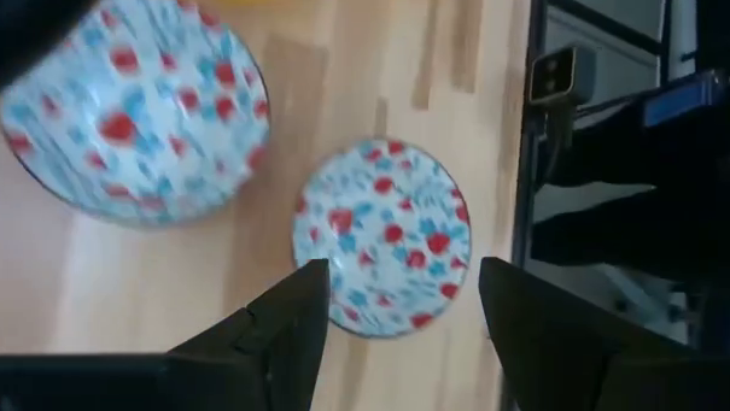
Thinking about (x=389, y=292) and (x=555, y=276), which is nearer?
(x=389, y=292)

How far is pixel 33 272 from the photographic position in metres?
0.22

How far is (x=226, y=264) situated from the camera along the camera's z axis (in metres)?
0.26

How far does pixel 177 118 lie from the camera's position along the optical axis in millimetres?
242

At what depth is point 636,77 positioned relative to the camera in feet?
5.58

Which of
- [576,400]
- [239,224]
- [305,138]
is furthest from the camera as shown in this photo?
[305,138]

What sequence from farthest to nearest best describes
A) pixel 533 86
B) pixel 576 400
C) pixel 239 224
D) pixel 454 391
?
1. pixel 533 86
2. pixel 454 391
3. pixel 239 224
4. pixel 576 400

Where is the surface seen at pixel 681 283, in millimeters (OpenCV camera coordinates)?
(569, 141, 682)

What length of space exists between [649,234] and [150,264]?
2.764 feet

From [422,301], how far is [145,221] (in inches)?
6.70

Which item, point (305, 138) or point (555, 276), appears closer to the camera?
point (305, 138)

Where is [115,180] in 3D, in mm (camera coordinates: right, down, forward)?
(-138, -14, 216)

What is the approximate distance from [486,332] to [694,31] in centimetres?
229.7

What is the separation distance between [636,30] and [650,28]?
0.10 meters

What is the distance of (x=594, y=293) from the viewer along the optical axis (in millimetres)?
1436

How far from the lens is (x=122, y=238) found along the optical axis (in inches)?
9.28

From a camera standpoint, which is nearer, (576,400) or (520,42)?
(576,400)

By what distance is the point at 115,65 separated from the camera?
0.22 metres

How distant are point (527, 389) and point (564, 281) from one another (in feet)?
4.98

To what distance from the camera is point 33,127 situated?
0.19 m

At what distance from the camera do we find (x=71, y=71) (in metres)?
0.20

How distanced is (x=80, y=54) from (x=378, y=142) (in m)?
0.17

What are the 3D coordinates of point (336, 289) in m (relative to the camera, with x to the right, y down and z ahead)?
(-0.019, 0.056, 0.258)
